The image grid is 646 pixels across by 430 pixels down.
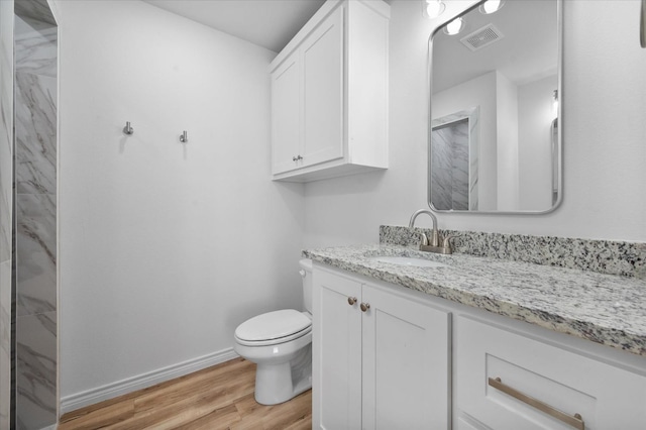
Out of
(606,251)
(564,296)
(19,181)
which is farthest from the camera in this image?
(19,181)

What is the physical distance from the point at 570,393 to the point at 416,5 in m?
1.75

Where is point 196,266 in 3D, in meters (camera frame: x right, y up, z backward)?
(-0.90, -0.37, -1.86)

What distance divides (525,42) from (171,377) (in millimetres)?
2655

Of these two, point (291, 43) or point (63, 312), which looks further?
point (291, 43)

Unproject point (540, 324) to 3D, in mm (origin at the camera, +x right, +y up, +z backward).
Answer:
(432, -218, -523)

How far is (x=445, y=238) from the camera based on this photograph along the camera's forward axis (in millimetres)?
1260

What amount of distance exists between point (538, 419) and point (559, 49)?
1181 millimetres

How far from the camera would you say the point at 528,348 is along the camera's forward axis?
21.9 inches

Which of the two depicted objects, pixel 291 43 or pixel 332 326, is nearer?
pixel 332 326

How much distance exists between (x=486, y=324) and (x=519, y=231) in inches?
25.3

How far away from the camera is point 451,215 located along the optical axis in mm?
1308

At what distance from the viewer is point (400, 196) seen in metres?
1.54

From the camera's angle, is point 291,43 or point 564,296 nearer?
point 564,296

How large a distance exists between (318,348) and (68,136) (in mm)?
1759

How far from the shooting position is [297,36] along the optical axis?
1.76m

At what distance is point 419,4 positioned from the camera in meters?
1.42

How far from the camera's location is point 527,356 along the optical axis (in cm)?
56

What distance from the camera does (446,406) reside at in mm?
697

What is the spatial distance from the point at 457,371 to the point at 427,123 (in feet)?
3.76

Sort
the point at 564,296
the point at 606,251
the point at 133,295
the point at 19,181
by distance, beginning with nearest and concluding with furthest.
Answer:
the point at 564,296 < the point at 606,251 < the point at 19,181 < the point at 133,295

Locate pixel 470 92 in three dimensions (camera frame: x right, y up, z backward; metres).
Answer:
(0.70, 0.58, -1.24)

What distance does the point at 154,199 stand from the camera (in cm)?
172
